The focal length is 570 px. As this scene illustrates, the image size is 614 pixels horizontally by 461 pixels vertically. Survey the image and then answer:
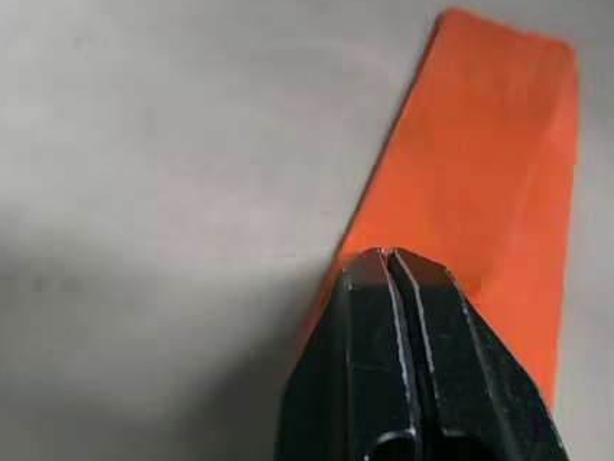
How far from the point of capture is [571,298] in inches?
4.36

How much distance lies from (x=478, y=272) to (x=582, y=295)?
1.07 inches

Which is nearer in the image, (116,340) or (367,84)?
(116,340)

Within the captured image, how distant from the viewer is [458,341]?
6.7 centimetres

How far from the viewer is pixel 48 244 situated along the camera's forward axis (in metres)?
0.095

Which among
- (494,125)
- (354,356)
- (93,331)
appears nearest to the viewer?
(354,356)

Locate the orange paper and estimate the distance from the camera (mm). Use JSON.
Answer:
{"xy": [494, 164], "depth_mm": 122}

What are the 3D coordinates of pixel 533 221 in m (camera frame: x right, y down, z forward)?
(0.047, -0.002, 0.115)

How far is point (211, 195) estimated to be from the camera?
106 mm

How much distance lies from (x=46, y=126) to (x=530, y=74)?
4.27 inches

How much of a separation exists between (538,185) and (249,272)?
0.066 m

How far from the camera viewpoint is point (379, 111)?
0.124 meters

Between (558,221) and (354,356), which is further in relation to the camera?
(558,221)

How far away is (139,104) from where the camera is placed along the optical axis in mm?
112

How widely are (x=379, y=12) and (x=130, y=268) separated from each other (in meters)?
0.088

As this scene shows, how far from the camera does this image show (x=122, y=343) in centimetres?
9.0

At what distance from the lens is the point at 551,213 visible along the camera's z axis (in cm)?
11.8

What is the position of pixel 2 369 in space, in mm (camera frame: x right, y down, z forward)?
(-44, 20, 85)
